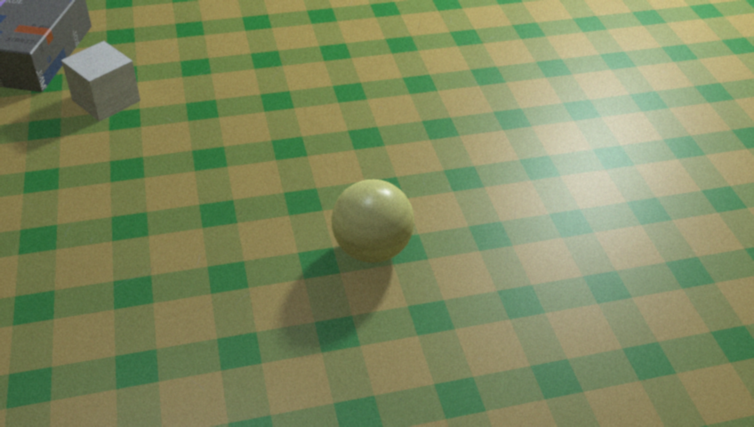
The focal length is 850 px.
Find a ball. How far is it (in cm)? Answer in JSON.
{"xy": [372, 221], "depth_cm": 38.7}
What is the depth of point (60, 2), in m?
0.524
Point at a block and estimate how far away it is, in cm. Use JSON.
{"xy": [101, 80], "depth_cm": 47.2}
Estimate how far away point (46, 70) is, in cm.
50.4
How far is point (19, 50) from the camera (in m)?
0.485
